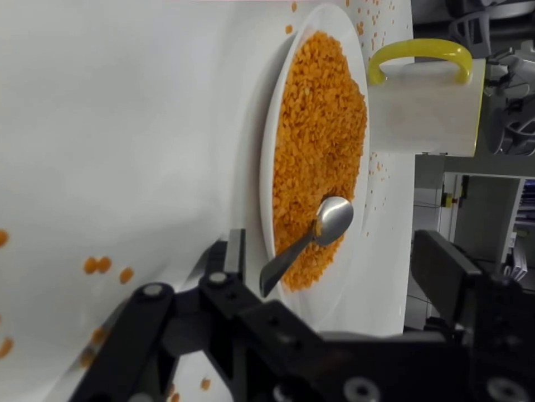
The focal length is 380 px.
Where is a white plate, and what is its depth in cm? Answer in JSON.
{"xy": [311, 302], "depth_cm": 24.1}
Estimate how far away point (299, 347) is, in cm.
8.6
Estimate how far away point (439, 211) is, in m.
2.219
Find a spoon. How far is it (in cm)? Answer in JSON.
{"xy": [335, 213], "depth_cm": 24.9}
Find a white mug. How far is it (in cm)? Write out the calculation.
Location: (424, 94)
Edge pixels: (421, 152), (428, 39)
Size in the image = √((428 - 421)² + (152 - 39)²) = 113 px
Actual size ≈ 9.4 cm
Depth = focal length · actual size / size in the image = 380 · 9.4 / 113 = 31.6 cm
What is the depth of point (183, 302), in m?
0.114
